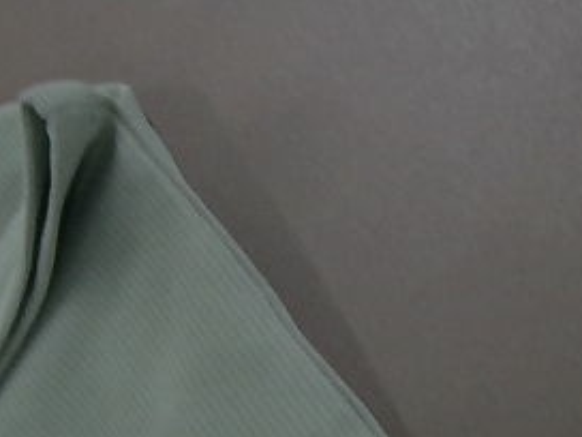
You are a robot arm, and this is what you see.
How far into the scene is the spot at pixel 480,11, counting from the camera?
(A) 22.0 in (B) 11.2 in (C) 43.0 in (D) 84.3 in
B

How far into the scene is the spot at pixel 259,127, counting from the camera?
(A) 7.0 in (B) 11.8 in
B

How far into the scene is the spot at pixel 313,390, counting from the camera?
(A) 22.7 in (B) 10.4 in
B

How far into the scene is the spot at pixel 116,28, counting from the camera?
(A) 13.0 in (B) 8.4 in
A

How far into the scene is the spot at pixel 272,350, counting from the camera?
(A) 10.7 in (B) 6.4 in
A

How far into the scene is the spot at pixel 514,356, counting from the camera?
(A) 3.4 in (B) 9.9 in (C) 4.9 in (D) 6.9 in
B

